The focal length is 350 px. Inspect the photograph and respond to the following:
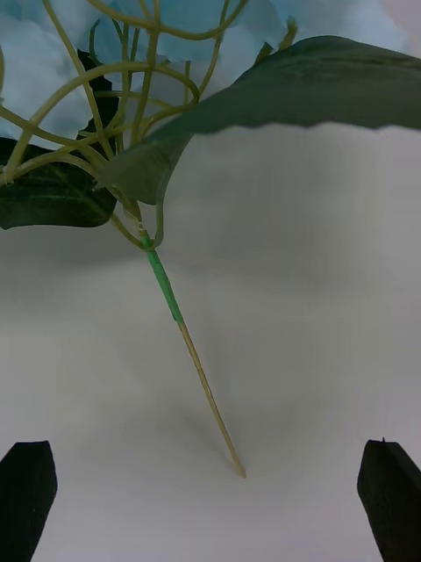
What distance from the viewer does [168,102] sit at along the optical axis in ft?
0.492

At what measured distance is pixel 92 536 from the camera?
0.210m

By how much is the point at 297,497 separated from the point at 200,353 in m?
0.130

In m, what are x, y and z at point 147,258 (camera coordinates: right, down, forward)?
(-0.030, -0.011, 0.168)

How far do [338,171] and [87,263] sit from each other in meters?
0.132

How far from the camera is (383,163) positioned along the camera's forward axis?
0.571ft

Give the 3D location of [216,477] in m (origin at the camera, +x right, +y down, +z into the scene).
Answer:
(0.005, 0.122, 0.212)

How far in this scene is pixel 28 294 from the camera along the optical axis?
164 millimetres

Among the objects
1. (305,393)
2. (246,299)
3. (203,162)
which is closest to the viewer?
(203,162)

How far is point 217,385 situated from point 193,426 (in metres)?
0.029

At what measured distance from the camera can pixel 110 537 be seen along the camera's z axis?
0.212 metres

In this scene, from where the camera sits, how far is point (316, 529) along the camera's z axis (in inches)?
9.44

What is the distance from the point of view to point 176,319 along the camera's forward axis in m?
0.179

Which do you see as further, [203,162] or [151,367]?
[151,367]

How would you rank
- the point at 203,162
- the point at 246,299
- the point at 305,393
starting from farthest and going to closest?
the point at 305,393, the point at 246,299, the point at 203,162

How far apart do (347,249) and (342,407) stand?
0.100 meters

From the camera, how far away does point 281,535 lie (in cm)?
23.6

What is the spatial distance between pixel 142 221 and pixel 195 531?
0.663 feet

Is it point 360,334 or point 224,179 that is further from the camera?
point 360,334

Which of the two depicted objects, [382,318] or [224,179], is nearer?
[224,179]

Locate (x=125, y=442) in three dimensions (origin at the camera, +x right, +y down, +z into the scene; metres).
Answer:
(-0.047, 0.092, 0.195)

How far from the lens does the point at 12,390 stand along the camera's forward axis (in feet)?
0.577

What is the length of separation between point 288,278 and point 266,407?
80mm
